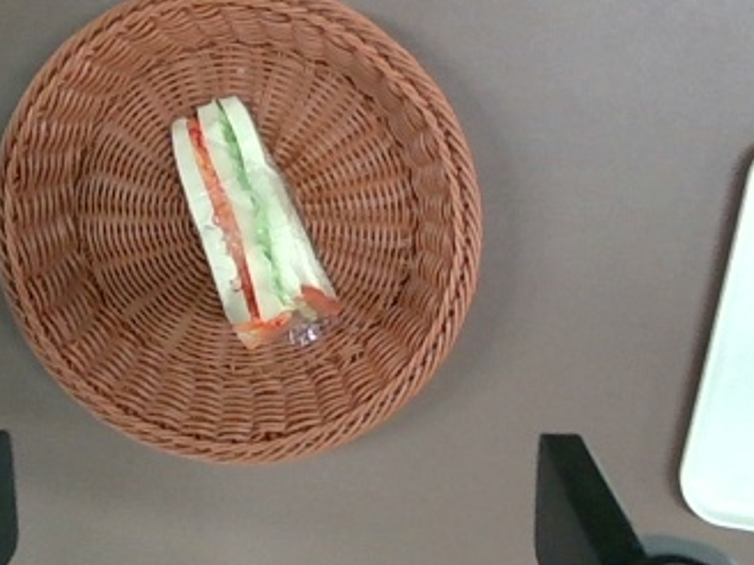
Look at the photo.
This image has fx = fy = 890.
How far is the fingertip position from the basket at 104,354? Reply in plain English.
Distance is 17.2 in.
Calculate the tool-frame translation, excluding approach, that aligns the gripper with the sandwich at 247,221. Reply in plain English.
It's 1.7 in left and 1.5 in down in the gripper's frame.
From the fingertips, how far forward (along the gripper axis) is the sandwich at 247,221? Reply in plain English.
Something like 13.2 in.
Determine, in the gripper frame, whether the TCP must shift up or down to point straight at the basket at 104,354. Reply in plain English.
For pointing at the basket at 104,354, the required vertical shift in the gripper frame is down.
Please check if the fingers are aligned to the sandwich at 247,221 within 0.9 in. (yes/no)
no
